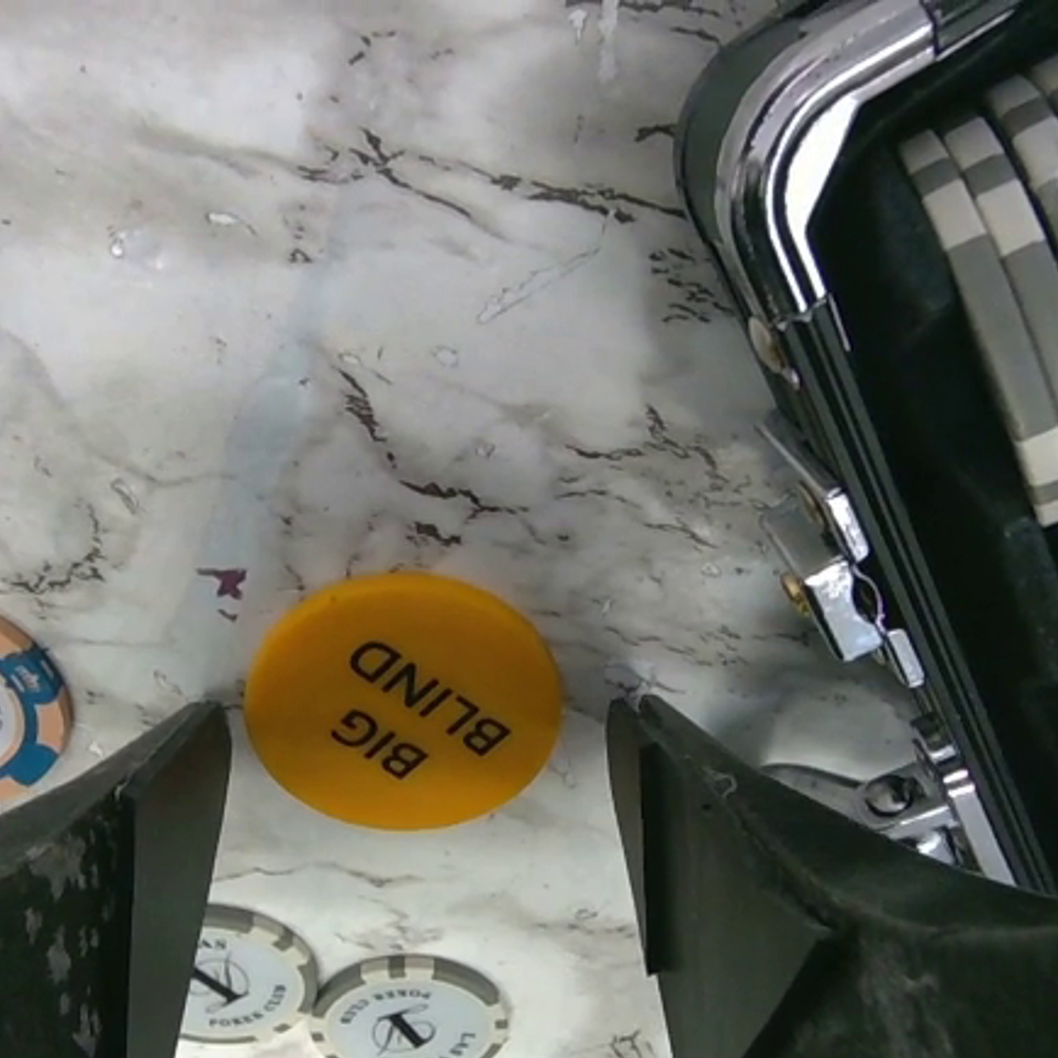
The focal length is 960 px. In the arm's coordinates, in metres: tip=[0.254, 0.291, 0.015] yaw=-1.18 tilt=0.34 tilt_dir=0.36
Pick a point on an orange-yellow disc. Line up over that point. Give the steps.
Orange-yellow disc: at (401, 693)
Where the gripper would land: (428, 717)
Error right in the image: about -0.004 m
Error up in the image: about 0.006 m
Image right, in the arm's axes = (cos(yaw), sin(yaw)) = (cos(-1.18), sin(-1.18)) = (0.381, -0.925)
Image up, in the arm's axes = (-sin(yaw), cos(yaw)) = (0.925, 0.381)
Move = error right * image right + error up * image up = -0.004 * (0.381, -0.925) + 0.006 * (0.925, 0.381) = (0.004, 0.006) m
New position = tip + move = (0.254, 0.291) + (0.004, 0.006) = (0.258, 0.297) m
Length of the move = sqrt(0.004^2 + 0.006^2) = 0.007 m
Lined up before the move (within 0.02 m)? 0.007 < 0.02, so yes
